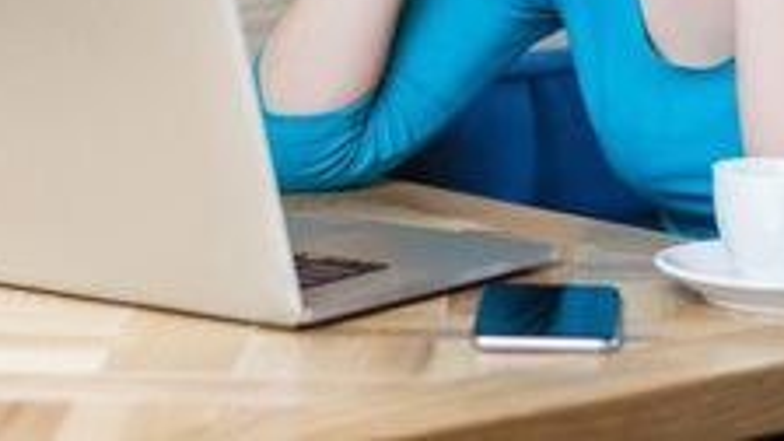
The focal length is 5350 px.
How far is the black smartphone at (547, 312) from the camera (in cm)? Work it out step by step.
Opposite edges: (473, 317), (622, 319)
Actual span parallel to the image plane ≈ 8.5 cm
Apparent span = √((622 - 473)² + (319 - 317)²) = 149 px
Distance from the camera = focal length · actual span / apparent span = 5350 · 8.5 / 149 = 305.2 cm
